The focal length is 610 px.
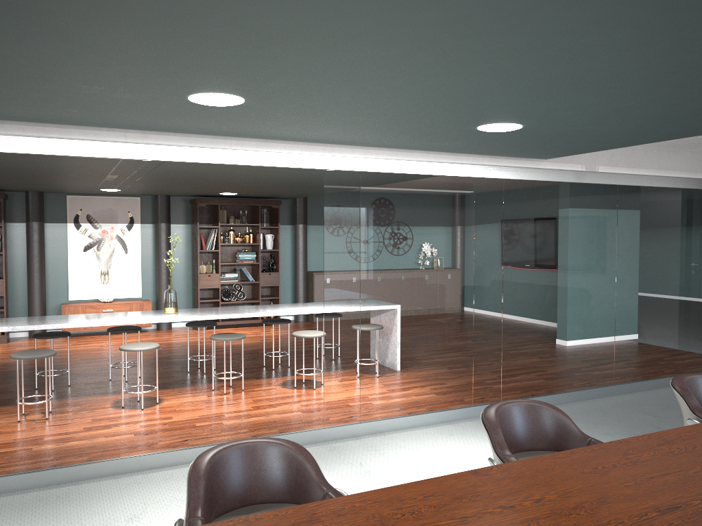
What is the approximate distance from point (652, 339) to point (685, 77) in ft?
12.8

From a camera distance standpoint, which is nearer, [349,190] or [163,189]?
[349,190]

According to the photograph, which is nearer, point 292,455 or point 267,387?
point 292,455

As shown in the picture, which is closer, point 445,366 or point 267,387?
point 445,366

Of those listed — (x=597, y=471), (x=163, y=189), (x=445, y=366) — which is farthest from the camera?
(x=163, y=189)

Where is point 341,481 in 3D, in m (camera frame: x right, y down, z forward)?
(-0.06, 1.27, 3.53)

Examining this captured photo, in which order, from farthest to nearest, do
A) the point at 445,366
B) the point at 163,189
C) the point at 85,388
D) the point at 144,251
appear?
1. the point at 144,251
2. the point at 163,189
3. the point at 85,388
4. the point at 445,366

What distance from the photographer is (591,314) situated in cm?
529

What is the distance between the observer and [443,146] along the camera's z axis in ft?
13.6

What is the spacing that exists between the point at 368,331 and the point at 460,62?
2.52m

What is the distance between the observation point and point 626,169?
527 cm

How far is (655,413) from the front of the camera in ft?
16.0

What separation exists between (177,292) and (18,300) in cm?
219

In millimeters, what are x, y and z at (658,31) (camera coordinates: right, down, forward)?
(910, -687, 1800)

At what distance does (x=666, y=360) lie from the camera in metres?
5.73

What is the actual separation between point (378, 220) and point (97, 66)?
2450mm

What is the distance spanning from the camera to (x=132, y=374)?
246 inches

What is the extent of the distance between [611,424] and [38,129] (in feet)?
14.2

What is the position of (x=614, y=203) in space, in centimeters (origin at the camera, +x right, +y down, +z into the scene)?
(232, -53, 535)

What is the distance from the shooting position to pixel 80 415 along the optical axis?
190 inches

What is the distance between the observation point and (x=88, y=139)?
3.43 m

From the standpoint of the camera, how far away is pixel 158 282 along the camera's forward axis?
9.14 m

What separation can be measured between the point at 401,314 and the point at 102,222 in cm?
610
